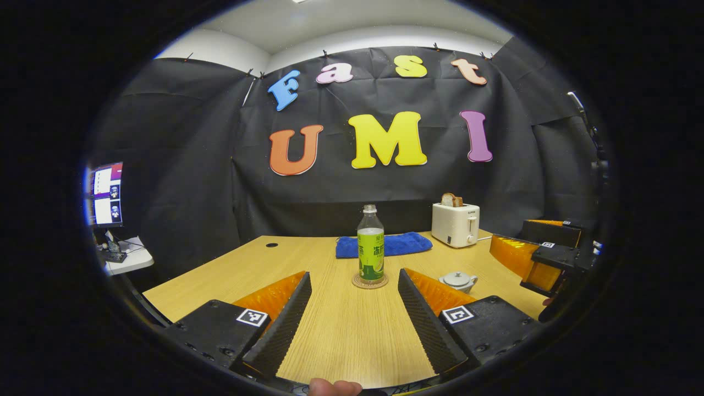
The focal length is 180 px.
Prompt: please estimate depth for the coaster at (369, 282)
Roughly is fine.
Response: The depth is 35cm.

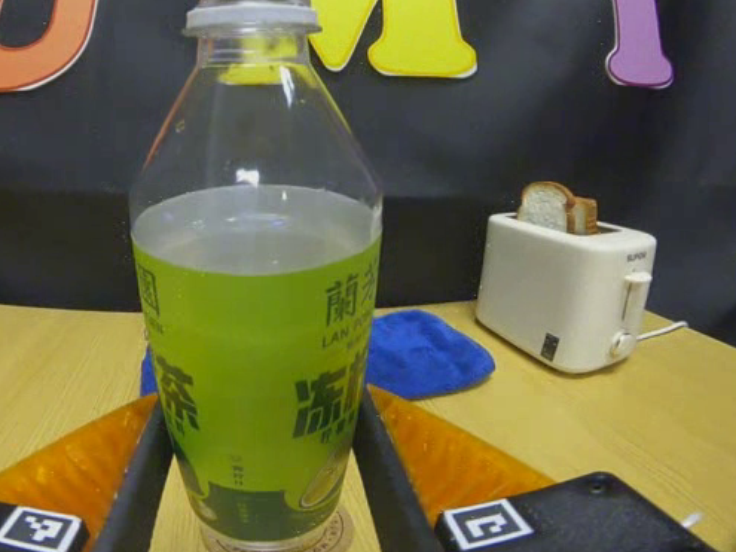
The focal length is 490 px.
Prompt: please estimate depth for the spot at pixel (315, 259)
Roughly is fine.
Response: The depth is 9cm.

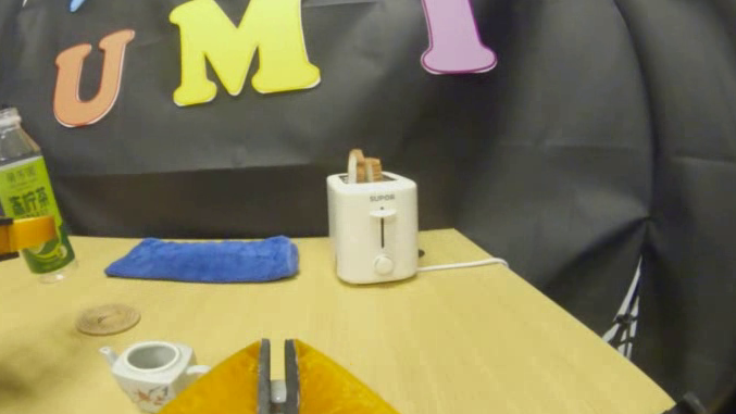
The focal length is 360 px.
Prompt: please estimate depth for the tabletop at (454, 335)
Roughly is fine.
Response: The depth is 36cm.

